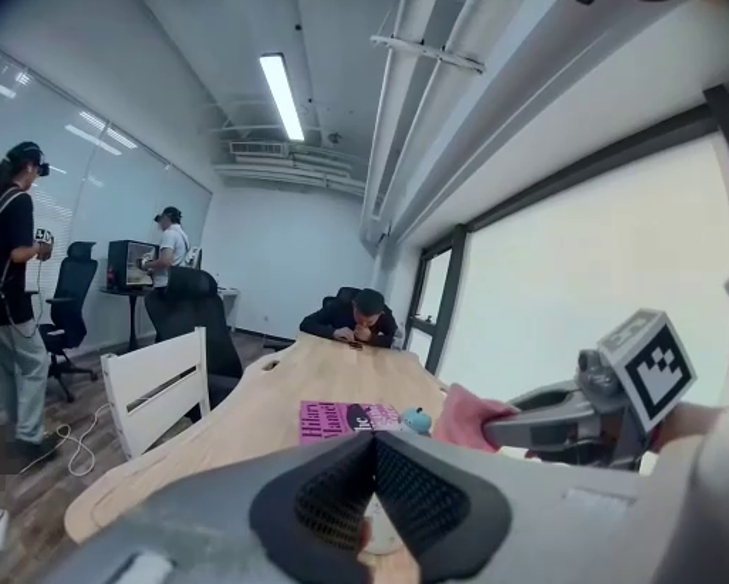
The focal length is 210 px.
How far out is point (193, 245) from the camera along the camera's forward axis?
121.10 inches

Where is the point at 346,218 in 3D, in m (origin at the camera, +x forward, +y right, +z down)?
(3.586, -0.310, -1.256)

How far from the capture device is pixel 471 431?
171 mm

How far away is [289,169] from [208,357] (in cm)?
312.3

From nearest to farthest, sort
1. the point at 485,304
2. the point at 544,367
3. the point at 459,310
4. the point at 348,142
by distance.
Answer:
the point at 544,367, the point at 485,304, the point at 459,310, the point at 348,142

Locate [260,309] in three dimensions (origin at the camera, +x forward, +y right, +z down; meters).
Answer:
(3.448, -1.772, 0.261)

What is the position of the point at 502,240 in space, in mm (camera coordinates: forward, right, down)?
(1179, 834, -332)

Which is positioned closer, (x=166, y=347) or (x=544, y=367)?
(x=166, y=347)

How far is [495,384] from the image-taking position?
0.955 metres

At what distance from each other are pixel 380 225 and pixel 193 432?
276.4cm

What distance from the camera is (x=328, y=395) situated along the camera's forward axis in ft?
1.858

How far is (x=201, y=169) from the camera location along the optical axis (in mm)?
2742

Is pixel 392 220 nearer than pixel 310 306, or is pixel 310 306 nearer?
pixel 392 220

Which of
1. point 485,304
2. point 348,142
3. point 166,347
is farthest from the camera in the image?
point 348,142

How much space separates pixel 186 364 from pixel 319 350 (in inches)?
24.24

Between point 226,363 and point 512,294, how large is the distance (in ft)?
5.216

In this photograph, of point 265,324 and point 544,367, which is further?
point 265,324

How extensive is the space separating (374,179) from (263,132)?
2.499 meters

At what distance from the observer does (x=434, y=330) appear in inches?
64.72

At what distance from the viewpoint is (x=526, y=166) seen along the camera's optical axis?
0.774 metres

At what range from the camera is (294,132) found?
87.80 inches

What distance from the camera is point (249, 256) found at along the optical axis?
3.446 meters

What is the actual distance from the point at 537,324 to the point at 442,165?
1.132 metres
